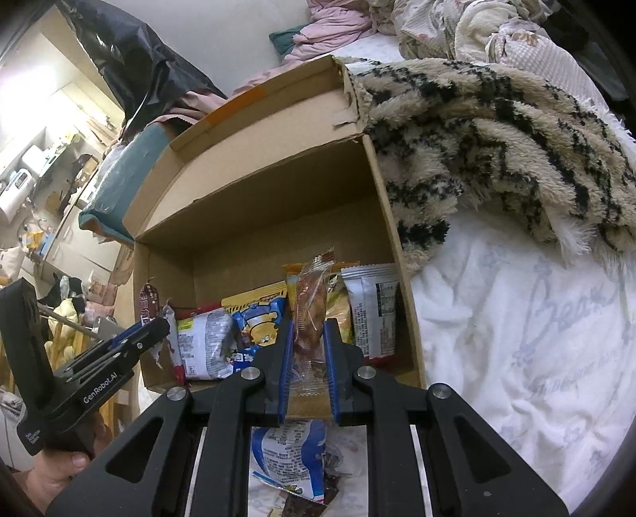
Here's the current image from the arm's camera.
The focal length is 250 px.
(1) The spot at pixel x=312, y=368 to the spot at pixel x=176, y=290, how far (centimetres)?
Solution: My estimate is 24.1 centimetres.
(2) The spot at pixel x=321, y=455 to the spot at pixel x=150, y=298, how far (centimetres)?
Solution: My estimate is 21.6 centimetres.
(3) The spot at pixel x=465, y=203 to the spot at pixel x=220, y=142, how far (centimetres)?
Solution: My estimate is 32.7 centimetres.
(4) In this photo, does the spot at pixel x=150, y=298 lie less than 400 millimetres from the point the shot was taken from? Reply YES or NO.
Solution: YES
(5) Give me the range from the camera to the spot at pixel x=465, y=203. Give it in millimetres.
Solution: It's 215 millimetres away.
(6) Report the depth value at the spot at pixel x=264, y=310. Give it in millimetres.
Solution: Close to 237 millimetres.
